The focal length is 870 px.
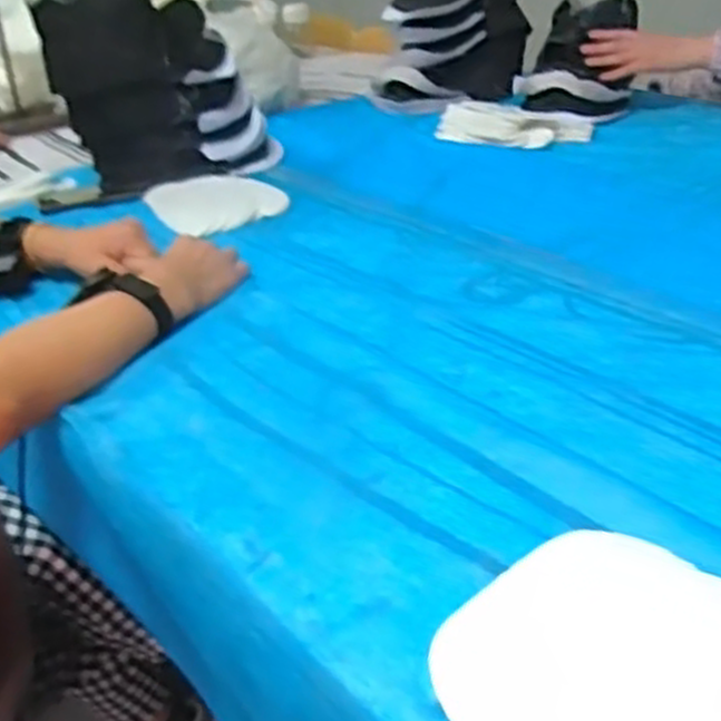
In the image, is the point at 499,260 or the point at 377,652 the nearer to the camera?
the point at 377,652

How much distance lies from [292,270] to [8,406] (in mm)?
360

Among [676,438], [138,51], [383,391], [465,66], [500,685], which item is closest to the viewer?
[500,685]

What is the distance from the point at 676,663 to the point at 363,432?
0.269 metres

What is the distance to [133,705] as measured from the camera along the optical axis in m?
1.036

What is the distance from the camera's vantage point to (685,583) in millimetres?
483

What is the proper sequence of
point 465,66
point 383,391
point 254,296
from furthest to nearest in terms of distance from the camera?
point 465,66 > point 254,296 > point 383,391

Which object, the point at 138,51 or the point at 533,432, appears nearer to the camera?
the point at 533,432

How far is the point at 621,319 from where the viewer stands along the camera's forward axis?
2.577 ft

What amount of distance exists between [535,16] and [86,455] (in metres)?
1.328

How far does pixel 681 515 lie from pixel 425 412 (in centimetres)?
19.5

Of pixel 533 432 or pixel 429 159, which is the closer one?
pixel 533 432

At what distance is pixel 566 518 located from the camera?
543 millimetres

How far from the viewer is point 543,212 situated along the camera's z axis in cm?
103.1

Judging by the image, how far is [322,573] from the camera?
50.8 cm

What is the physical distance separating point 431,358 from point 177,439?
8.78 inches

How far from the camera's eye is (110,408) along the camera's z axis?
68.6cm

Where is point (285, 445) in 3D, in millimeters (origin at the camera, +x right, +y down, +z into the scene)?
(-55, 62, 633)

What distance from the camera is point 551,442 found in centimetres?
61.9

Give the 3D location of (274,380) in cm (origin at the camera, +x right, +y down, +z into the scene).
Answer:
(-7.2, 1.7, 72.3)

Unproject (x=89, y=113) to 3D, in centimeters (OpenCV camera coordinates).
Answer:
(-35.5, -32.4, 113.2)

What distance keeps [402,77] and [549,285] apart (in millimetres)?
759

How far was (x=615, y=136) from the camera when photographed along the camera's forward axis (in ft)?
4.255
